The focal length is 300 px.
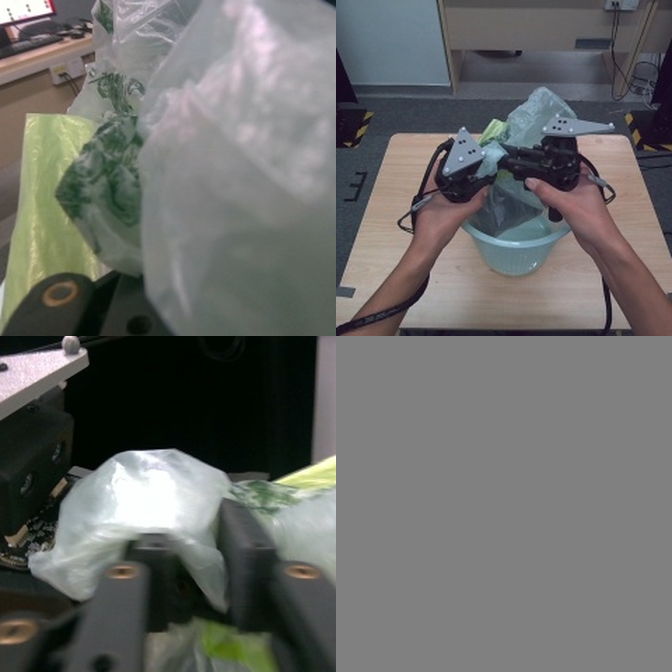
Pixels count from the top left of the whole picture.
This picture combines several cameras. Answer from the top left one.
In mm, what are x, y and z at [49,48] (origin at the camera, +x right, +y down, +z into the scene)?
(-579, -588, 1502)

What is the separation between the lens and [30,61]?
1.38 metres

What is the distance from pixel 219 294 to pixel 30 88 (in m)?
1.53

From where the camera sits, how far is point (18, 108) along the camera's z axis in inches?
54.59

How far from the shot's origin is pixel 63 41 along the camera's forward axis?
1571 millimetres

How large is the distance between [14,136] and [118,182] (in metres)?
1.51

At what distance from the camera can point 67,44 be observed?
4.994 feet

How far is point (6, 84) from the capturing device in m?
1.32

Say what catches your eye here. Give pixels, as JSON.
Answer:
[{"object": "film", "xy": [314, 174]}]

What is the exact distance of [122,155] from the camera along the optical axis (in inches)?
3.15

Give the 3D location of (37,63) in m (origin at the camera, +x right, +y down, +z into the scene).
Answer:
(-0.586, -0.468, 1.373)

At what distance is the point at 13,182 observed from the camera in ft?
6.20

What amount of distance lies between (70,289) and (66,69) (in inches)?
61.59

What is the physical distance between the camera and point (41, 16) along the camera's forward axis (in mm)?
1655
